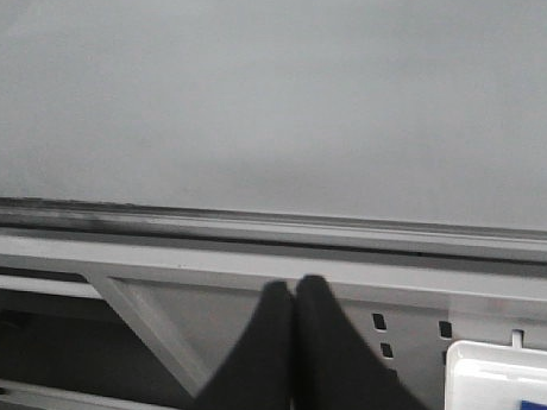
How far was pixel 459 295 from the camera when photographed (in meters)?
0.298

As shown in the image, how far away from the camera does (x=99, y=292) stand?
41.3cm

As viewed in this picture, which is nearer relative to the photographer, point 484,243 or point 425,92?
point 425,92

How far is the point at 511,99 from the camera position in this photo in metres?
0.193

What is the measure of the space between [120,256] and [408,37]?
241mm

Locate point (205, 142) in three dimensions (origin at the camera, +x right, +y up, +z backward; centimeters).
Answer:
(-3.0, 2.7, -25.2)

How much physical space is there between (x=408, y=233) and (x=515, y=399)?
0.147 m

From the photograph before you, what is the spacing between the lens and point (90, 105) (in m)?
0.251

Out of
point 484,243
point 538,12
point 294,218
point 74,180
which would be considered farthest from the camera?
point 74,180

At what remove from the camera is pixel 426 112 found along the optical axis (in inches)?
8.18

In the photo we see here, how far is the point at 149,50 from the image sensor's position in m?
0.217

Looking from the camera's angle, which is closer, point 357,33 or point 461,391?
point 357,33

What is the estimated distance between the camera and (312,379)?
0.082m

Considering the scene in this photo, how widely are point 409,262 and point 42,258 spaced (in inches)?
9.10

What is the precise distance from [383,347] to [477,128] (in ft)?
0.744

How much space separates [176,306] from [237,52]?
256 millimetres

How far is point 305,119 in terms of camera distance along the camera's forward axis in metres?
0.226

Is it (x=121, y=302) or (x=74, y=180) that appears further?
(x=121, y=302)

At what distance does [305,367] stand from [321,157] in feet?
0.518

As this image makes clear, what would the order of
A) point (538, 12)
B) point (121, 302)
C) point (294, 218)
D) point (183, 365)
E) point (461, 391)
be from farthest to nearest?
1. point (183, 365)
2. point (121, 302)
3. point (461, 391)
4. point (294, 218)
5. point (538, 12)

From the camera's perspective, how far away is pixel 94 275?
38.7 centimetres

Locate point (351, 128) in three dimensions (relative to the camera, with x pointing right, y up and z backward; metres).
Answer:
(0.030, 0.030, -0.224)

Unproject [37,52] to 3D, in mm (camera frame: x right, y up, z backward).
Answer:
(-93, 61, -233)
